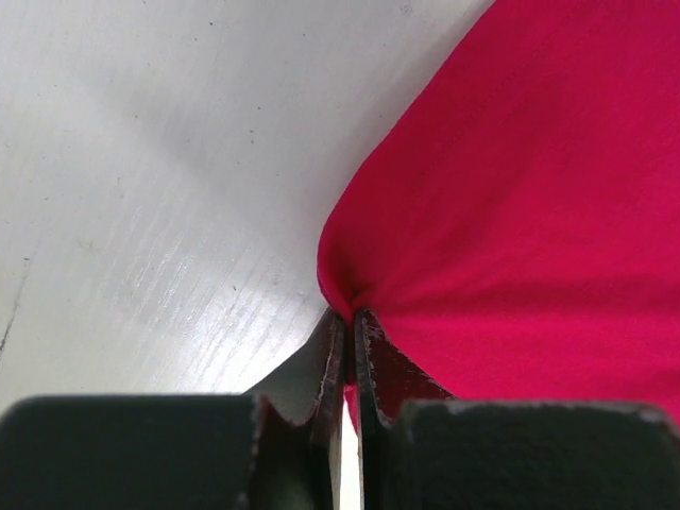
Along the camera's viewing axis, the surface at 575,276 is 134 millimetres out.
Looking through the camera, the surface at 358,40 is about 114 millimetres away.
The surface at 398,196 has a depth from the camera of 127 millimetres.
